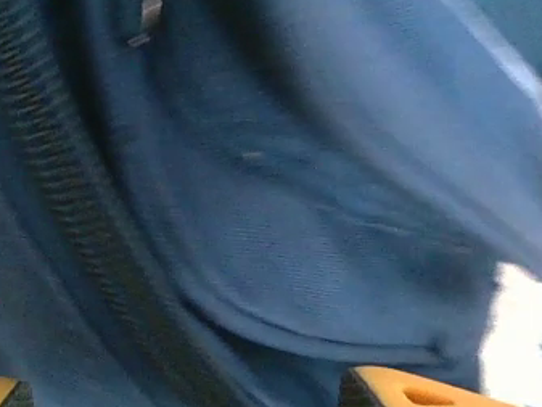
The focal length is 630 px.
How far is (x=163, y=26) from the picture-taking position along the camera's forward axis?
4.44 inches

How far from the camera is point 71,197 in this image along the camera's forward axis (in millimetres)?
104

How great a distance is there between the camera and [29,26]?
9.0cm

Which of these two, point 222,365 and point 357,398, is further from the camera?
point 222,365

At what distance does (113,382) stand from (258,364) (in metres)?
0.033

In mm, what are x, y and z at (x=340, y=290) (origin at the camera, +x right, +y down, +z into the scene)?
(16, 20, 153)

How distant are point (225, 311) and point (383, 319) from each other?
0.167 feet

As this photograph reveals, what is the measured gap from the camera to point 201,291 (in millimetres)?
128

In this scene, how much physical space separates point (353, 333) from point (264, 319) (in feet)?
0.094

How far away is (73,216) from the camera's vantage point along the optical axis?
10.6cm

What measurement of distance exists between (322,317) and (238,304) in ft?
0.082

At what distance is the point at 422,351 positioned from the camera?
18.1 centimetres

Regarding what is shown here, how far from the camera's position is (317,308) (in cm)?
14.9

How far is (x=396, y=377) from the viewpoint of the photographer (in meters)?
0.090

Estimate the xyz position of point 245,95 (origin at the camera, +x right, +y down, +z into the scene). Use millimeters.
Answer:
(-5, -21, 122)

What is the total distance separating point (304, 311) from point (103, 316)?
4.9 centimetres

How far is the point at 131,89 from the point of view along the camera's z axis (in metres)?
0.111

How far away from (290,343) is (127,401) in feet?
0.127

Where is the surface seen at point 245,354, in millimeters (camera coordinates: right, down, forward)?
(-6, 33, 140)
